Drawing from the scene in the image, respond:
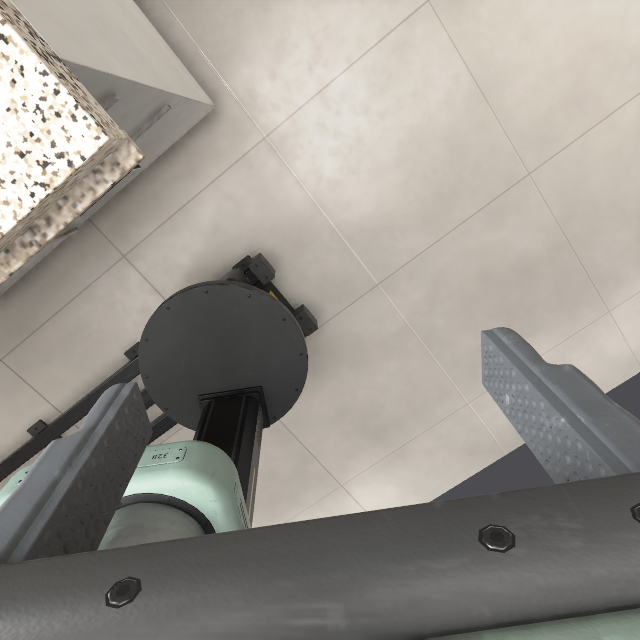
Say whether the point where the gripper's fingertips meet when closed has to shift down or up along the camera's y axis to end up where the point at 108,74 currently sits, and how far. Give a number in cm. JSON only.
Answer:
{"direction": "up", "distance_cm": 28.3}

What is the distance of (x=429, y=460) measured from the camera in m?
1.641

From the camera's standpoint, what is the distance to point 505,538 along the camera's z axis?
6.5 cm

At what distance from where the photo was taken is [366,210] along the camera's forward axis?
1338 millimetres

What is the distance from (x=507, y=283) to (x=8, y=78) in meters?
1.314

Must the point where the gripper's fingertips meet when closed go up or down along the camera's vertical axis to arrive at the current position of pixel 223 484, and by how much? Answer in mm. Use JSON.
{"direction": "down", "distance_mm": 191}

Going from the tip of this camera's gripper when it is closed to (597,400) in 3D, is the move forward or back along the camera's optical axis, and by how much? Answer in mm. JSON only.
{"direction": "back", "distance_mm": 49}

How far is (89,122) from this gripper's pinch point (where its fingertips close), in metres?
0.340

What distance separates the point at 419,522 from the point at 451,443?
5.411 ft

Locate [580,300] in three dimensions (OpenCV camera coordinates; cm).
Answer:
(77.0, -5.8, 146.1)

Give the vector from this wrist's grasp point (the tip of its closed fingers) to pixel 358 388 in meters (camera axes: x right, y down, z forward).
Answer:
(0.122, 0.192, 1.370)

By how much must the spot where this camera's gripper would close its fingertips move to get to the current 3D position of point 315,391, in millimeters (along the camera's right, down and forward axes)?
(-12, 201, 1366)

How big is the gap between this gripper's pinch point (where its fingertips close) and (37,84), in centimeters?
36.6

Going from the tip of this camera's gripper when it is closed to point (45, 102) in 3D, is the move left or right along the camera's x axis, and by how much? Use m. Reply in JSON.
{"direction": "left", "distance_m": 0.211}

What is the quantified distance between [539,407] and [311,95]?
1.256 metres

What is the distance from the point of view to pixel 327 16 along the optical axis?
1.172m

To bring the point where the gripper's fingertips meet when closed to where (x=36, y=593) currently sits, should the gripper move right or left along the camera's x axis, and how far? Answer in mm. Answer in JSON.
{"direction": "left", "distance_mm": 37}

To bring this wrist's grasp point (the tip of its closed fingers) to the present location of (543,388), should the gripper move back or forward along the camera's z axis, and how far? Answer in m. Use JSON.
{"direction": "back", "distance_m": 0.041}

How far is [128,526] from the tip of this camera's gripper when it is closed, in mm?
518

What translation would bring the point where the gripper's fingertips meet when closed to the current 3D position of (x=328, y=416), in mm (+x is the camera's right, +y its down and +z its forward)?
(29, 285, 1401)
